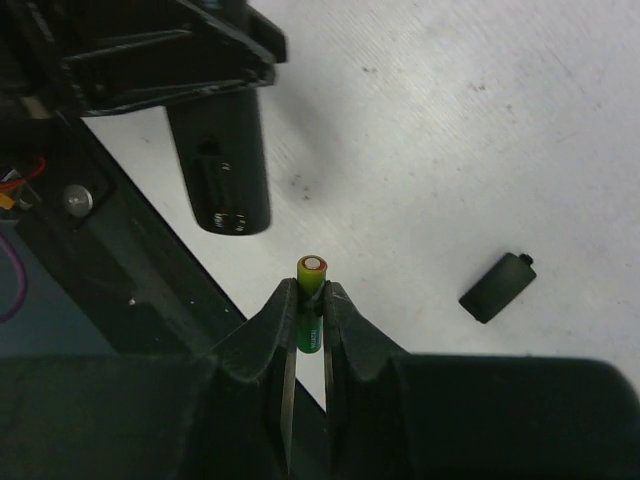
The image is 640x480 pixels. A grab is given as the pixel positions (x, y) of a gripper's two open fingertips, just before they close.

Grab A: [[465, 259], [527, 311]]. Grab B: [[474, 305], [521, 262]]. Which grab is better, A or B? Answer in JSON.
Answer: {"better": "A", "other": "too_narrow"}

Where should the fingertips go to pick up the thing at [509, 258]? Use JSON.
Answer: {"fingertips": [[473, 264], [521, 304]]}

